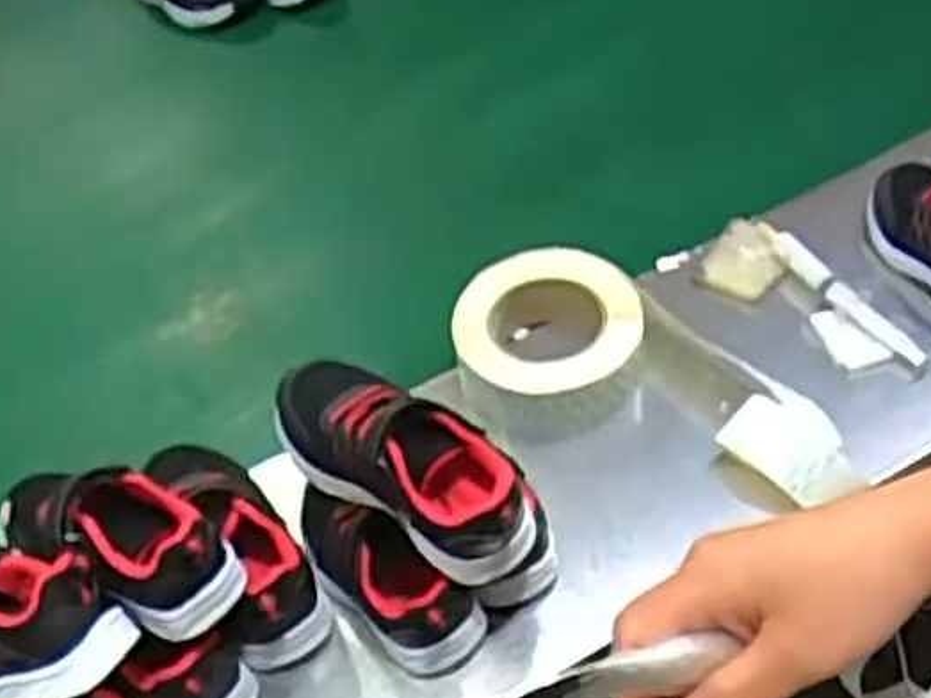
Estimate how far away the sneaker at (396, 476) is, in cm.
68.3
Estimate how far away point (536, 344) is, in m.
0.80
